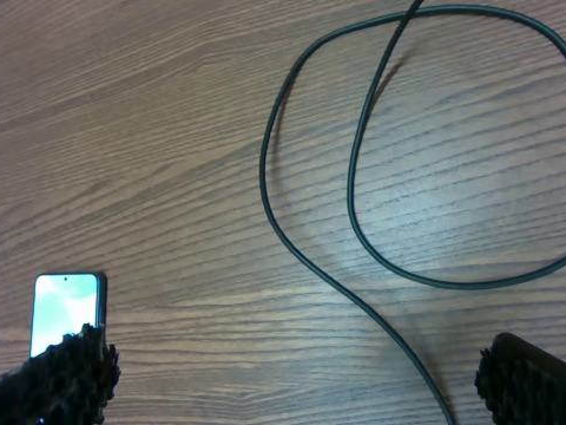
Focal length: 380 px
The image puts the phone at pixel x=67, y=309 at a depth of 0.34 m.
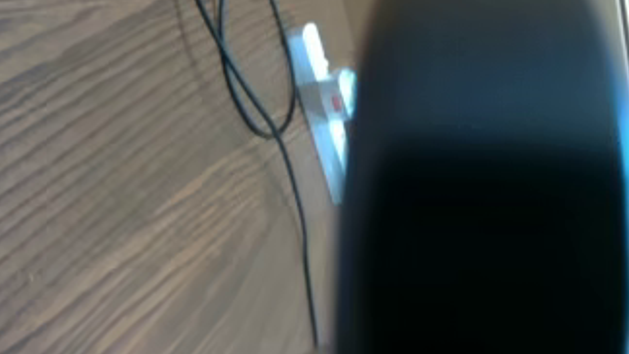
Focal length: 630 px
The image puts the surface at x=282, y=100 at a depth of 0.63 m.
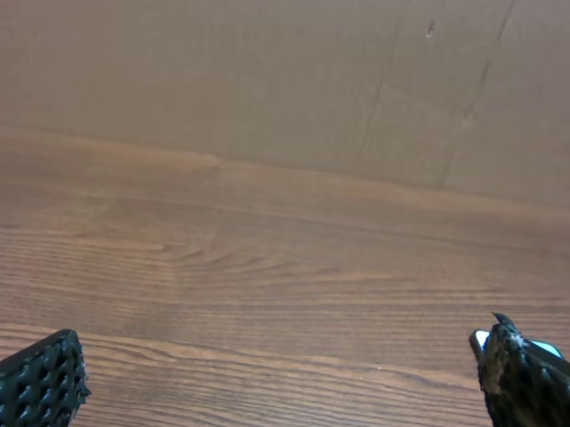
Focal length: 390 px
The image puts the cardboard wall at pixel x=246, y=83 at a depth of 0.56 m.
